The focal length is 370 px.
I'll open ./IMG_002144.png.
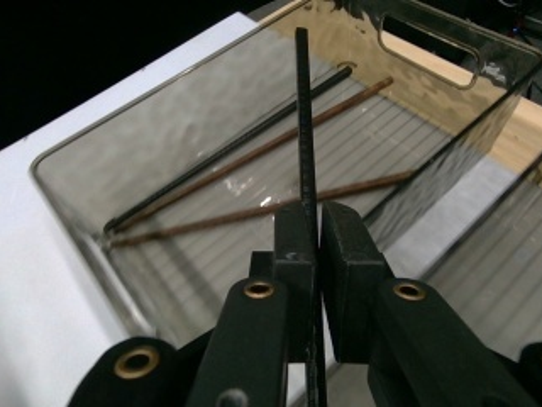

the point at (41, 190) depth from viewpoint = 0.193 m
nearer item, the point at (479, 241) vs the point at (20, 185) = The point at (479, 241)
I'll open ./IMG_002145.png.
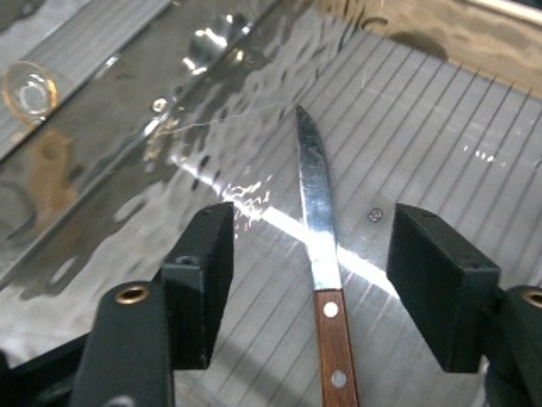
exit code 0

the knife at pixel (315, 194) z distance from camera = 0.192 m
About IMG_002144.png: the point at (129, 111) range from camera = 0.228 m
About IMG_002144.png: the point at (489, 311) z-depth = 0.205 m
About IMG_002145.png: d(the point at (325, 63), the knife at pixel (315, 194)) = 0.089 m
